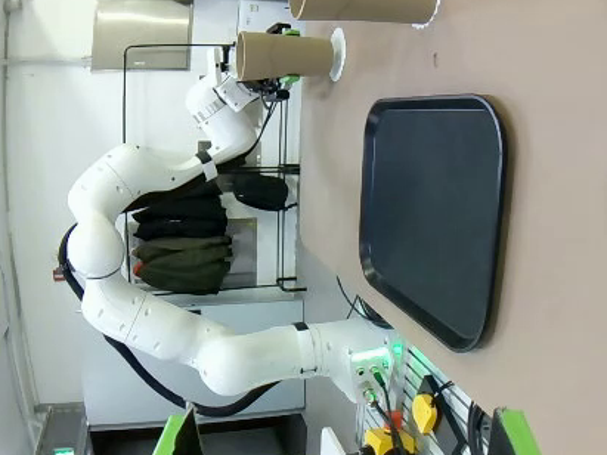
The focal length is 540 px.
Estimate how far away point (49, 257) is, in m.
4.045
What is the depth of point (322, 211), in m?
1.029
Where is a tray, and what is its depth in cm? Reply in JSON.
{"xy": [436, 149], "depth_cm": 58.4}
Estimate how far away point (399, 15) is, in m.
0.559
